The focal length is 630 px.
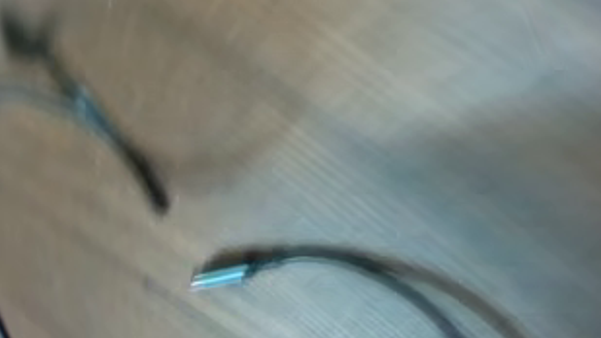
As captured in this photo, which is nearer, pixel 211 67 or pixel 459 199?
pixel 459 199

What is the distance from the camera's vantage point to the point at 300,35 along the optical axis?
0.778 feet

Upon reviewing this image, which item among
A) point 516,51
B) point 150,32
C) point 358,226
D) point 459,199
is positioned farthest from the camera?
point 150,32

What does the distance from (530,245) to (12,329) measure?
0.308 metres

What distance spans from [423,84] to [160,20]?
0.384 feet

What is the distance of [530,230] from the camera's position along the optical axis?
215mm

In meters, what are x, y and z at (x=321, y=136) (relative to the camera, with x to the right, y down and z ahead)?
(0.008, -0.012, 0.243)

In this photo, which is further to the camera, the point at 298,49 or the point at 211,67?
the point at 211,67

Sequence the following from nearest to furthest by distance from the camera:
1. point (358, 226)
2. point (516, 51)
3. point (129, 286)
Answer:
point (516, 51), point (358, 226), point (129, 286)

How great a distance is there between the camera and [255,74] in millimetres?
250

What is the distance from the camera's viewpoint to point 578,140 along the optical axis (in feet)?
0.659

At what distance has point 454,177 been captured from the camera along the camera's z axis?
223 millimetres

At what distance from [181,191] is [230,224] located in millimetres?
28

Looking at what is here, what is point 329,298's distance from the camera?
25.9 centimetres

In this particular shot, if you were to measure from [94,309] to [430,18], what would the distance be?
0.233 m

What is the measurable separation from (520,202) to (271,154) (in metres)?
0.096

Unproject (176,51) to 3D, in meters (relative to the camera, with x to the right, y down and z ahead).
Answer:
(-0.053, -0.050, 0.266)

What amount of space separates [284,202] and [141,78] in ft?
0.285

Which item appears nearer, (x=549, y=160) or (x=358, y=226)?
(x=549, y=160)

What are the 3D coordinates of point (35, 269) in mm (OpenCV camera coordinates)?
(-150, 57, 350)

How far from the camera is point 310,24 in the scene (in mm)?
234

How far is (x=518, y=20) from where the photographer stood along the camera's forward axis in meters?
0.200

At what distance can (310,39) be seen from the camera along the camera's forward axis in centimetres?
23.5
